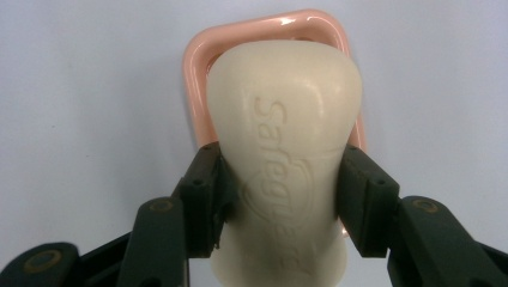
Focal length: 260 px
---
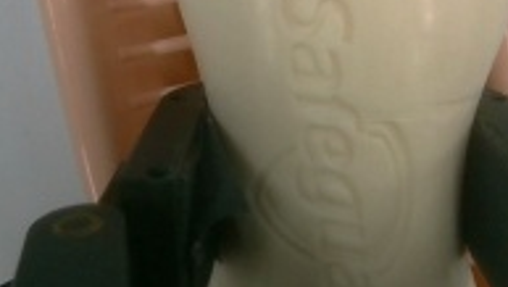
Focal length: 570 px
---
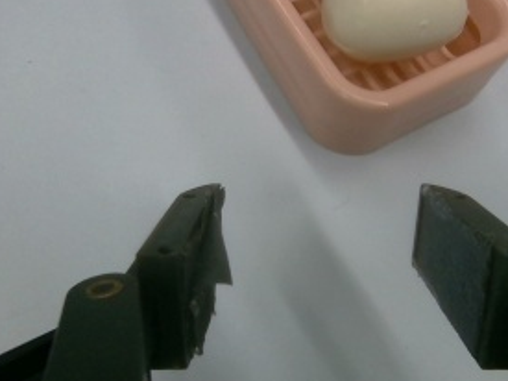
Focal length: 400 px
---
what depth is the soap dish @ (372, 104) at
About 12.3cm
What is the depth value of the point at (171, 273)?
About 6.9cm
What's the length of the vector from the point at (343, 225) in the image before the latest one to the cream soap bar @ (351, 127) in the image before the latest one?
About 1.4cm
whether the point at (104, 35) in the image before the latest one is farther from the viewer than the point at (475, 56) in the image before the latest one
Yes
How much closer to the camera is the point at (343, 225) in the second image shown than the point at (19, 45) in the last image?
8.1cm
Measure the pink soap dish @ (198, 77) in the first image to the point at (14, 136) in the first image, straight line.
About 11.7cm
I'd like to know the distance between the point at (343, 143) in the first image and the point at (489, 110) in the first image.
About 16.2cm
